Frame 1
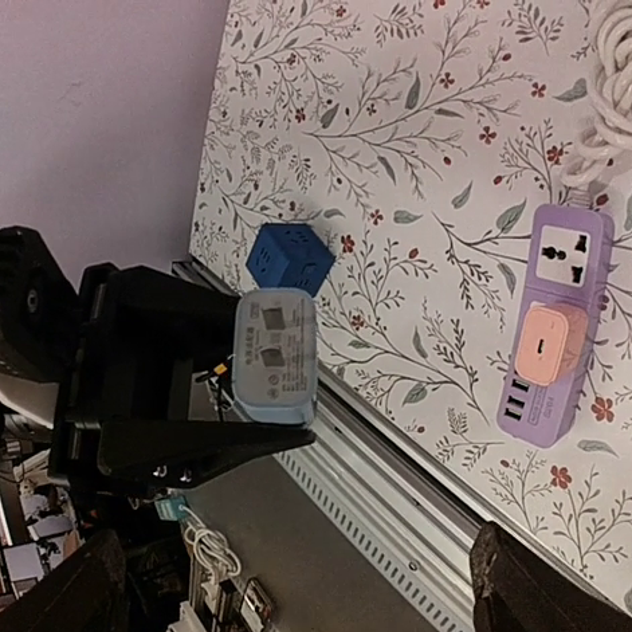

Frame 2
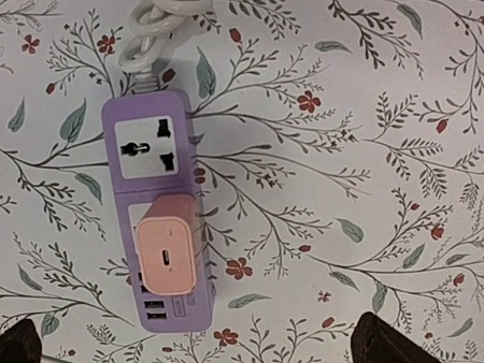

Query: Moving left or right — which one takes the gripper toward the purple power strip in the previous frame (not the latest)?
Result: Right.
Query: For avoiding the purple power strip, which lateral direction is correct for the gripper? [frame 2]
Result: Right.
